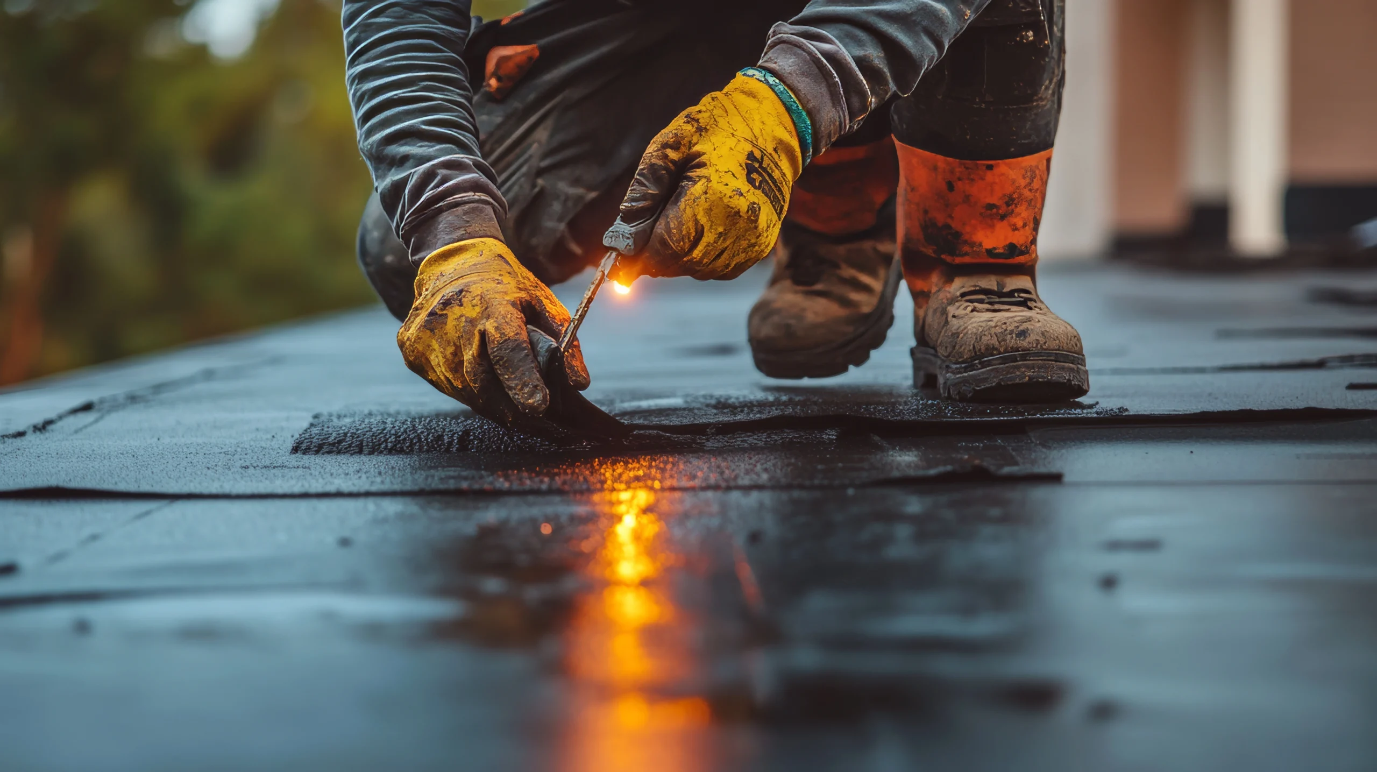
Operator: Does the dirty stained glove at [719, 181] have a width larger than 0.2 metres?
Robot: no
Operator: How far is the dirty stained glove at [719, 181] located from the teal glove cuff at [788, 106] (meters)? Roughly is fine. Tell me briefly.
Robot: Roughly 0.1 metres in a straight line.
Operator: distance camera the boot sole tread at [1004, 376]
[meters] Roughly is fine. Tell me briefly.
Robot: Estimated at 1.8 metres.
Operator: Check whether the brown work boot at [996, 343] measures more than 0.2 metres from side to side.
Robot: no
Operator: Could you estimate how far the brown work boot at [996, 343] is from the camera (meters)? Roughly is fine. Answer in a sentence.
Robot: It's roughly 1.9 metres from the lens.
